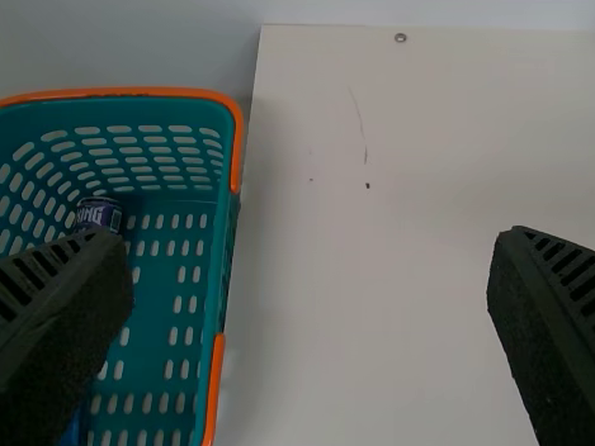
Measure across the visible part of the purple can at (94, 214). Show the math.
Actual span ≈ 5.1 cm
Opposite edges: (77, 214), (121, 215)
Apparent span = √((121 - 77)² + (215 - 214)²) = 44 px
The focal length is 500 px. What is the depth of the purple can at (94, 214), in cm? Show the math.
Distance from the camera = focal length · actual span / apparent span = 500 · 5.1 / 44 = 58.0 cm
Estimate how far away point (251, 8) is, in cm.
58.1
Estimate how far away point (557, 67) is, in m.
0.58
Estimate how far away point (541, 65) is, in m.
0.58
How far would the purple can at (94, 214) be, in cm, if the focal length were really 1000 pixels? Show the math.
Distance from the camera = focal length · actual span / apparent span = 1000 · 5.1 / 44 = 115.9 cm
